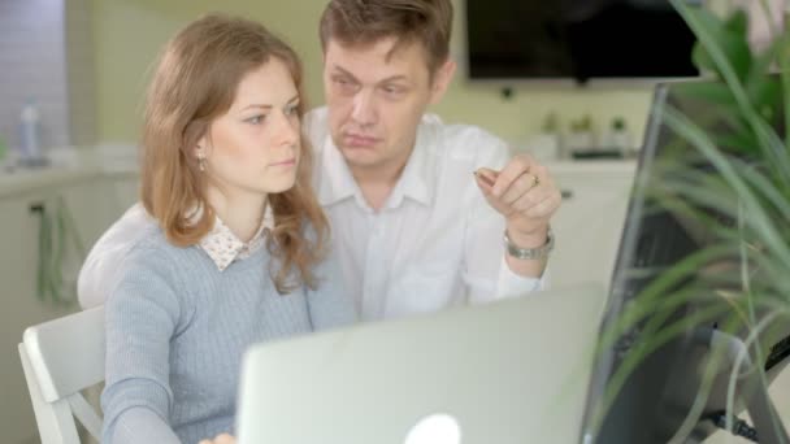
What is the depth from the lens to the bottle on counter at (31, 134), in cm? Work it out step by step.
Edges: (26, 103), (34, 166)
Actual span across the line of sight ≈ 14.3 cm
Span in the image = sqrt((34 - 26)^2 + (166 - 103)^2) = 64 px
Focal length ≈ 1690 px
Depth = focal length * actual span / span in the image = 1690 * 14.3 / 64 = 377.6 cm
